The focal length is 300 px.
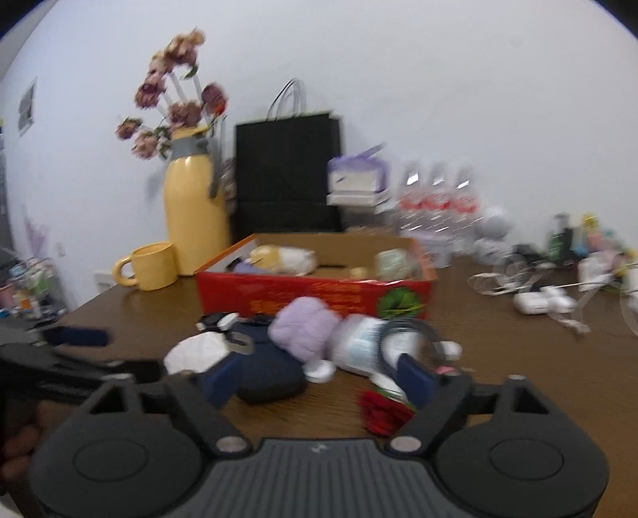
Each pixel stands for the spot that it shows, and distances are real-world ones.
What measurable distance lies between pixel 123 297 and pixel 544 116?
1.02 meters

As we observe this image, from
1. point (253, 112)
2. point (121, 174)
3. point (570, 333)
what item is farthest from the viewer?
point (121, 174)

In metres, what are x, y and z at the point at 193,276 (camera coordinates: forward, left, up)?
(0.573, 0.261, 0.021)

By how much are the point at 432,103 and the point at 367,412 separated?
65.0 centimetres

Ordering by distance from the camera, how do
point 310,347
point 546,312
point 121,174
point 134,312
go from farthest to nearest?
point 121,174, point 134,312, point 546,312, point 310,347

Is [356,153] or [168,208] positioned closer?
[168,208]

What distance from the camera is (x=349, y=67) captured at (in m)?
0.56

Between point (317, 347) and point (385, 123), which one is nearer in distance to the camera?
point (317, 347)

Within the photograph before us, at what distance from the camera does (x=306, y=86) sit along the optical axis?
60.4cm

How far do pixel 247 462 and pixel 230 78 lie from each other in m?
0.87

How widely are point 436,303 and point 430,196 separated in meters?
0.29

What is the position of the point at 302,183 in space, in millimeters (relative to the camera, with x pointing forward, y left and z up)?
(605, 40, 221)

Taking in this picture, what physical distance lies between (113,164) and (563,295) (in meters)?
1.38

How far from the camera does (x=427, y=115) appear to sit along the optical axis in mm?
564

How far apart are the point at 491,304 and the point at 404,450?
0.44 metres

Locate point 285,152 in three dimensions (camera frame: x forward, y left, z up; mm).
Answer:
(590, 77, 290)

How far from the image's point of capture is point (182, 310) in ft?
1.44

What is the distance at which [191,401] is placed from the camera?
0.233 ft

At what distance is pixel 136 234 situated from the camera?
3.060ft

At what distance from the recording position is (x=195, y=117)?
0.53 meters

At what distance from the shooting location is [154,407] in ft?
0.24

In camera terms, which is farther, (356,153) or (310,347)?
(356,153)

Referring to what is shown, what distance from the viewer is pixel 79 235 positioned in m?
1.05
